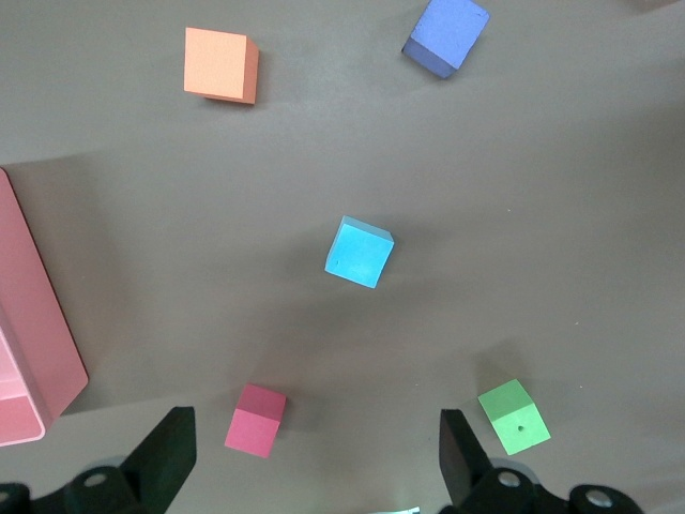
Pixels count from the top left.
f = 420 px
**What's the depth to the crimson cube (millimetres)?**
approximately 526 mm

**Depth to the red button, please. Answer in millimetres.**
no red button visible

